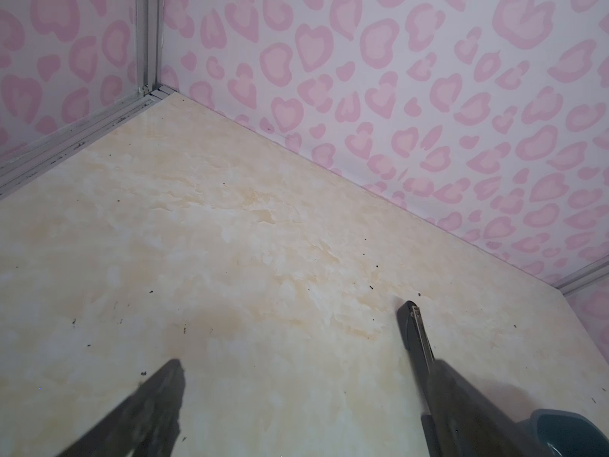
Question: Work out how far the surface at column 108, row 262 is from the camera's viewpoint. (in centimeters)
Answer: 27.9 centimeters

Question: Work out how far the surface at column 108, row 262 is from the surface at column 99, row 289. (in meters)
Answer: 0.030 meters

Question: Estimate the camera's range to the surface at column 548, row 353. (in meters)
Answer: 0.520 meters

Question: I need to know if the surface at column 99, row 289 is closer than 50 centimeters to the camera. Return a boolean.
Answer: True

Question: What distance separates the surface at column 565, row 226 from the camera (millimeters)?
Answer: 643 millimeters

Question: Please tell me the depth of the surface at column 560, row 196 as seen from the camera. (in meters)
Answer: 0.600 meters

